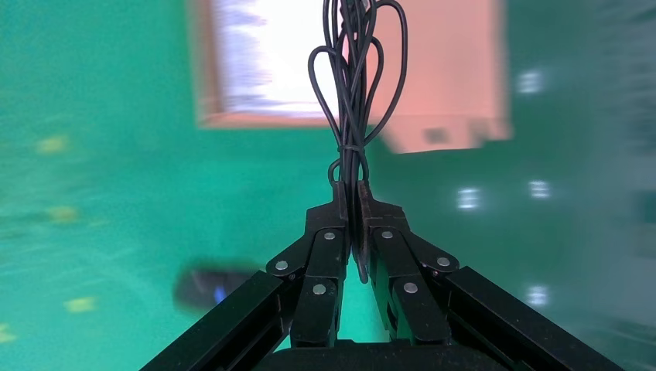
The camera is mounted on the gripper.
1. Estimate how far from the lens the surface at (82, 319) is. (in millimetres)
I'd say 278 millimetres.
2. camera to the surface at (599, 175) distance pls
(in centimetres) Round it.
Approximately 63 centimetres.
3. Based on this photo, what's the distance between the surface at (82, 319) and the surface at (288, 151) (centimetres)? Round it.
Estimated: 24 centimetres.
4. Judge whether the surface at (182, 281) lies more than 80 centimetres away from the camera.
Nope.
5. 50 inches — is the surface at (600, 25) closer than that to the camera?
Yep.
